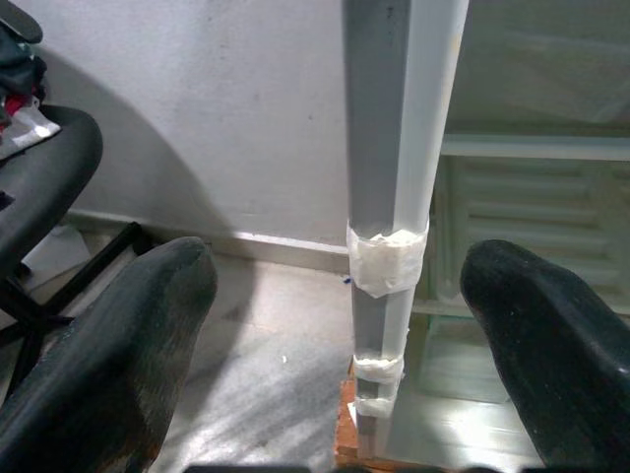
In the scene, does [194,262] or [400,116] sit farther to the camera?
[400,116]

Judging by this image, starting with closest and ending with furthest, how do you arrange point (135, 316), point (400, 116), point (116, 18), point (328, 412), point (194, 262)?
point (135, 316) < point (194, 262) < point (400, 116) < point (116, 18) < point (328, 412)

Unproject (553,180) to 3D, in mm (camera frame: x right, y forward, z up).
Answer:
(250, 416, 60)

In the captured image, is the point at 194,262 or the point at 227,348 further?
the point at 227,348

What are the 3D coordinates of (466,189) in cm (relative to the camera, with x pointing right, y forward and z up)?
(16.0, 42.4, 5.1)

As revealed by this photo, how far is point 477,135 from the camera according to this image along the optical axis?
23.7 cm

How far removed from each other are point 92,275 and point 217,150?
0.432 metres

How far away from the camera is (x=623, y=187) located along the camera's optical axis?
40.2 cm

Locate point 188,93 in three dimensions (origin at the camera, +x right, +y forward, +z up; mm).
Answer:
(-222, 686, 250)

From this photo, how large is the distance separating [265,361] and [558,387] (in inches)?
31.72

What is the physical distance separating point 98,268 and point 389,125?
3.111 feet

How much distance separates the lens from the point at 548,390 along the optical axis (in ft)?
0.228

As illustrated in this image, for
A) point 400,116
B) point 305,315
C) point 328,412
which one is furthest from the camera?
point 305,315

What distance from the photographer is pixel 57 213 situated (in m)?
0.570

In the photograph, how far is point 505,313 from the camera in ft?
0.272

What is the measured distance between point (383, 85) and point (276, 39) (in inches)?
20.50

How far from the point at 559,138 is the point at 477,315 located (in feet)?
0.608

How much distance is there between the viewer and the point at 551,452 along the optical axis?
0.070 meters

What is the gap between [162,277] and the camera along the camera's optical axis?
72 millimetres

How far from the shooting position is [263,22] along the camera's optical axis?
564 mm

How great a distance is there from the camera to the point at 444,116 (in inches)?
5.48

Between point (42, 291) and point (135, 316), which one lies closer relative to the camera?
point (135, 316)

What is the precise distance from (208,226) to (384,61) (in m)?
0.868
